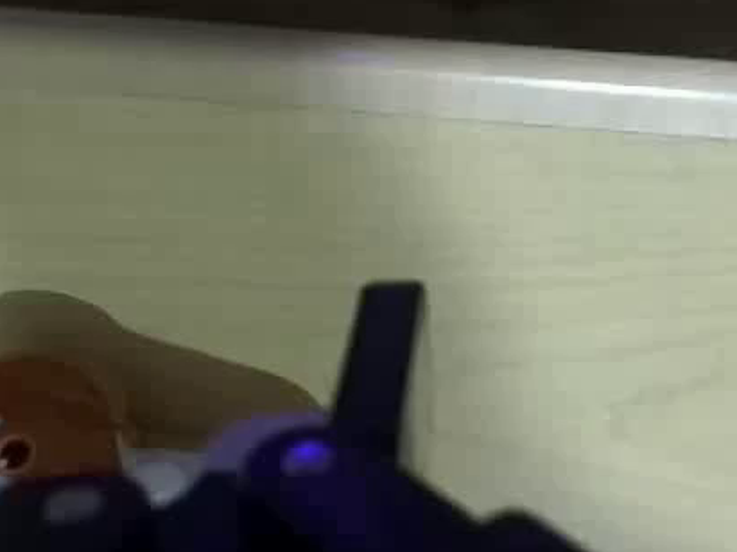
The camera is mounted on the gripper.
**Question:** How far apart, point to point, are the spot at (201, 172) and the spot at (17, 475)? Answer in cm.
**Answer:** 11.8 centimeters

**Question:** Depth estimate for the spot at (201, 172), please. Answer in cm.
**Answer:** 47.4 centimeters

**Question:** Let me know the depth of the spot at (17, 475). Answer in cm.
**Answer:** 46.3 centimeters

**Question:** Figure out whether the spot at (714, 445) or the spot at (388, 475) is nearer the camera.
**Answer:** the spot at (388, 475)

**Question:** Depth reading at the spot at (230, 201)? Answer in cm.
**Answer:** 47.3 centimeters

